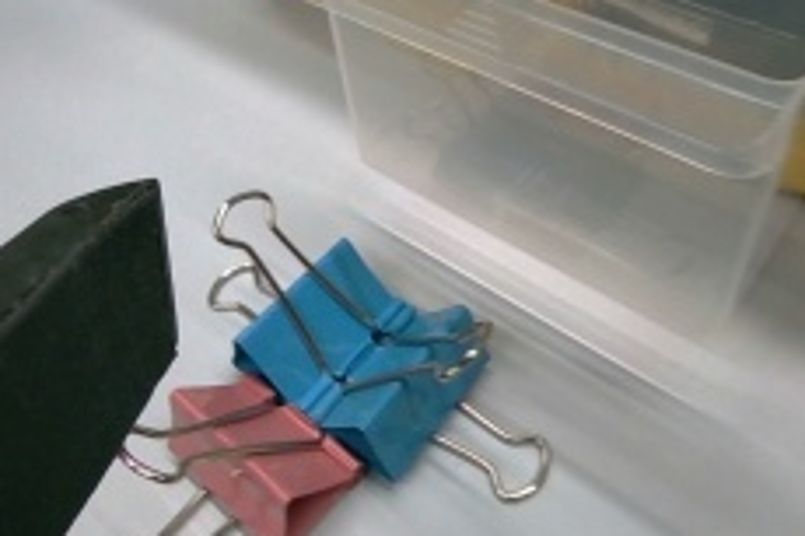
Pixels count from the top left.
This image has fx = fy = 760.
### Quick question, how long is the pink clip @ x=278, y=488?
4.2 centimeters

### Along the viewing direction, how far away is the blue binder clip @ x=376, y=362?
19.7 centimeters

